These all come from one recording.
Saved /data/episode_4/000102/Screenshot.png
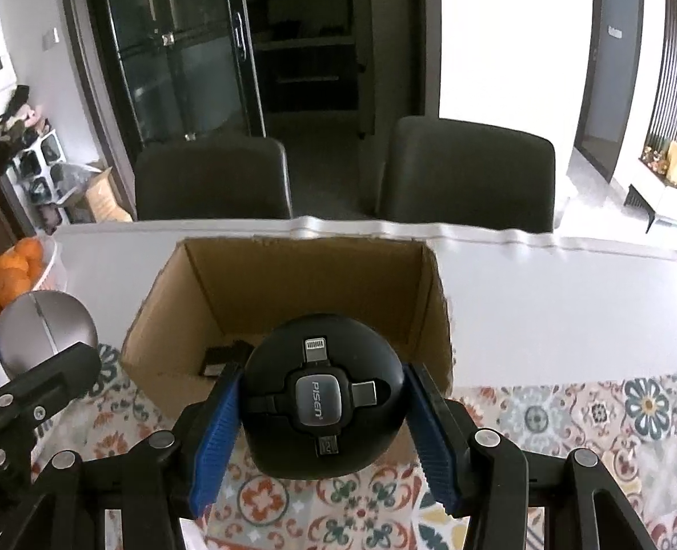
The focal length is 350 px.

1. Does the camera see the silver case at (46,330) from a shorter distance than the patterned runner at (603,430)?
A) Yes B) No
A) Yes
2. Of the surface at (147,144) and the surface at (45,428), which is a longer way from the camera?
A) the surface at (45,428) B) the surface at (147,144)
B) the surface at (147,144)
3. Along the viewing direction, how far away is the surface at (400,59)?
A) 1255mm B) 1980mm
A) 1255mm
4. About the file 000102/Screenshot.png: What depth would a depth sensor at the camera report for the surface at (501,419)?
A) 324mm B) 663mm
A) 324mm
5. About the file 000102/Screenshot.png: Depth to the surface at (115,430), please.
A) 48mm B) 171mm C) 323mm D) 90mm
C) 323mm
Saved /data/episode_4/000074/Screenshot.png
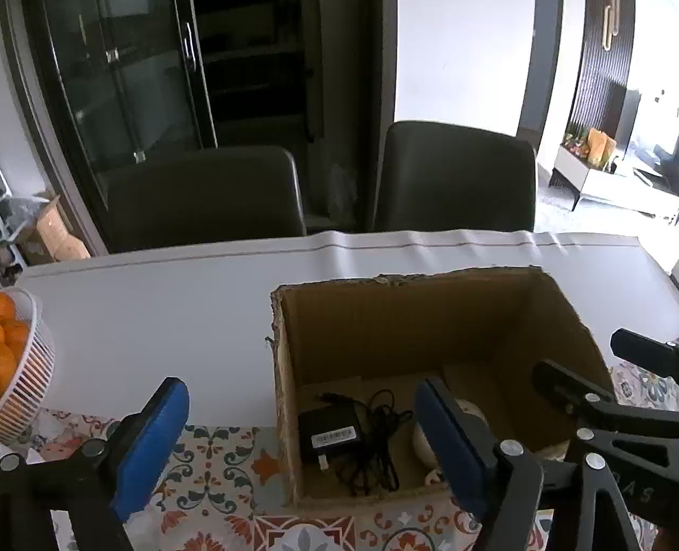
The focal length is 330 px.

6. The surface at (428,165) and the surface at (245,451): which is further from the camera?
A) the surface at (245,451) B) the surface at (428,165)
B) the surface at (428,165)
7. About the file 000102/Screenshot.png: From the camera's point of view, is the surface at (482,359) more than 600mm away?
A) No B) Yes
A) No
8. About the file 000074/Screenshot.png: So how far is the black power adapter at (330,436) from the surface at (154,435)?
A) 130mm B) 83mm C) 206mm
C) 206mm
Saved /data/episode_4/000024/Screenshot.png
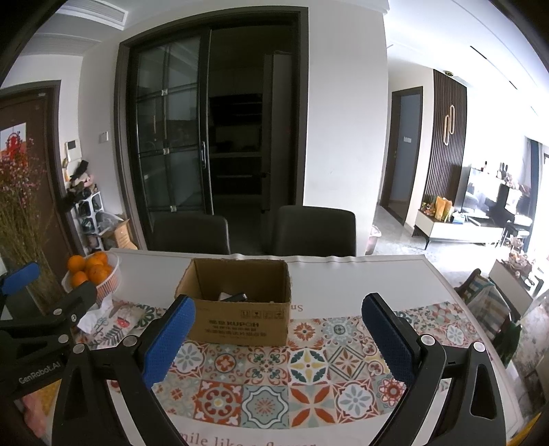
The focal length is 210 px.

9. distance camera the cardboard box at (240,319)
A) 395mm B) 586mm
A) 395mm
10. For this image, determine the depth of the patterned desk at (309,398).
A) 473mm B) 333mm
B) 333mm
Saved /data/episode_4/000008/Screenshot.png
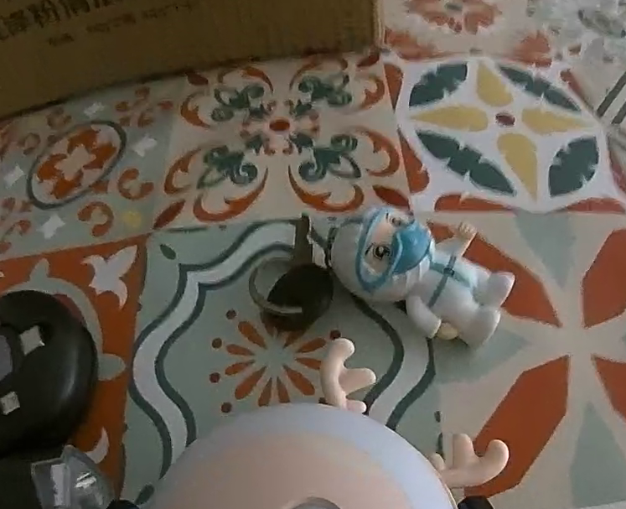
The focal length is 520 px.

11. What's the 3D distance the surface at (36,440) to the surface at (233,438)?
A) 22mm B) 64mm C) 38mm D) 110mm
B) 64mm
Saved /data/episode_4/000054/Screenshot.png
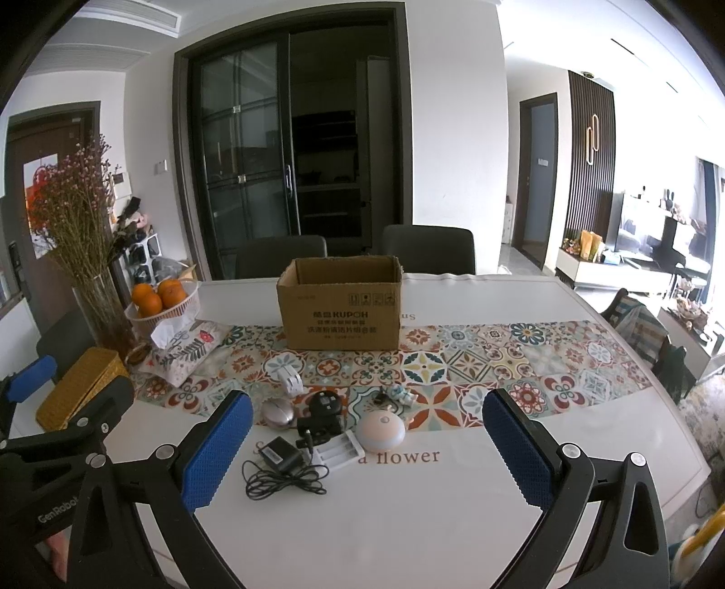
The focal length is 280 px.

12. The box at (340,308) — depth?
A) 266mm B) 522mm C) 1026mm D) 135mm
B) 522mm
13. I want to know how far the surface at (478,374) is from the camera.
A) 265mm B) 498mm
B) 498mm
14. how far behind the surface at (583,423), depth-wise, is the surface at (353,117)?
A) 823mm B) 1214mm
B) 1214mm
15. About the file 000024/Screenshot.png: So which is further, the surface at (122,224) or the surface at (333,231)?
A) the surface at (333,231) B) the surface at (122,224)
B) the surface at (122,224)
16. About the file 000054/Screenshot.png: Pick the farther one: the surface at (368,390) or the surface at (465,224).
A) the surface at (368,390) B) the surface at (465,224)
B) the surface at (465,224)
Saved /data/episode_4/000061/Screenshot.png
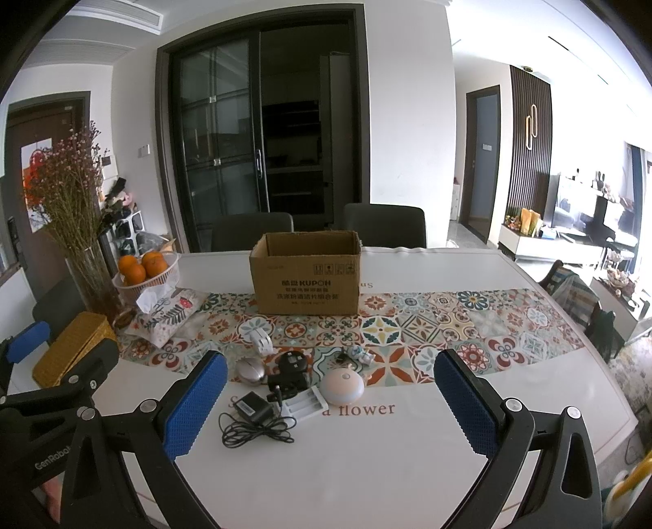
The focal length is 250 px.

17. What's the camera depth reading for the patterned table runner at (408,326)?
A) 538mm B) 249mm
A) 538mm
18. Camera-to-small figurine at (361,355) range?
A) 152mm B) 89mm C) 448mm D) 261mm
C) 448mm
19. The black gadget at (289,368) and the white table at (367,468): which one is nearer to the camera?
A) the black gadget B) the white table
B) the white table
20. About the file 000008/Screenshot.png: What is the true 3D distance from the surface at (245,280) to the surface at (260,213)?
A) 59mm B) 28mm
B) 28mm
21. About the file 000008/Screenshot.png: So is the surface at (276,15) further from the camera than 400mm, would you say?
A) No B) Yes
A) No
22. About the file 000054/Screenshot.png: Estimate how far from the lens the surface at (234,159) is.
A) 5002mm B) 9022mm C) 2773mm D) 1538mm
D) 1538mm
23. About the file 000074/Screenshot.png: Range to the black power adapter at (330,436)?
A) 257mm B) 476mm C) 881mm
A) 257mm
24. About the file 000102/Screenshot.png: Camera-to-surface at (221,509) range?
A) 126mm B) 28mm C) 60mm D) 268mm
D) 268mm
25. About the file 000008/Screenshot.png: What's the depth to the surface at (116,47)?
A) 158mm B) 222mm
B) 222mm
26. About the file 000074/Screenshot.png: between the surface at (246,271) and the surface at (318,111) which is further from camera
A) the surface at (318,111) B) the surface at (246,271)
A) the surface at (318,111)
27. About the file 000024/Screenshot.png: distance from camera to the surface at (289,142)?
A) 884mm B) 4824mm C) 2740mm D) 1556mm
D) 1556mm
